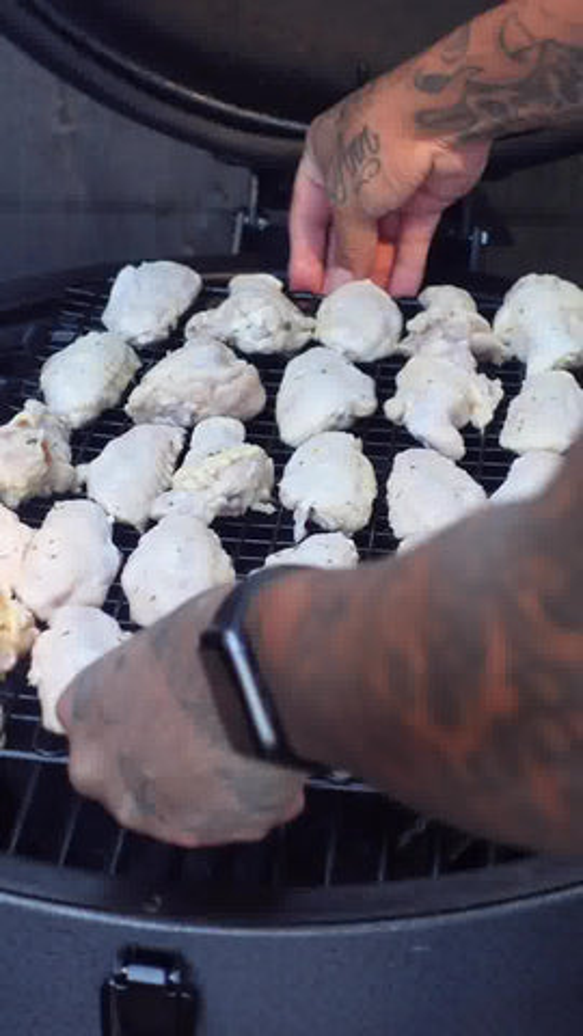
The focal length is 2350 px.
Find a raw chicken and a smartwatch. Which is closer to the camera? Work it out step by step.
Raw chicken: at (197, 387), depth: about 137.0 cm
Smartwatch: at (247, 678), depth: about 95.8 cm
Compare the depths: 95.8 < 137.0
Closer: smartwatch
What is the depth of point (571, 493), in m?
0.848
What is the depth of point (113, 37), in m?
1.541
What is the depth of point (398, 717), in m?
0.888
